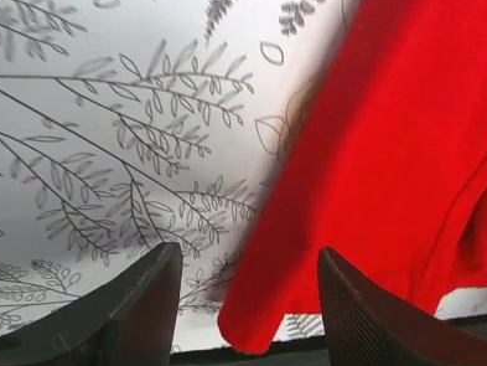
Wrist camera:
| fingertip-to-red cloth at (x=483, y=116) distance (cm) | 10.4 |
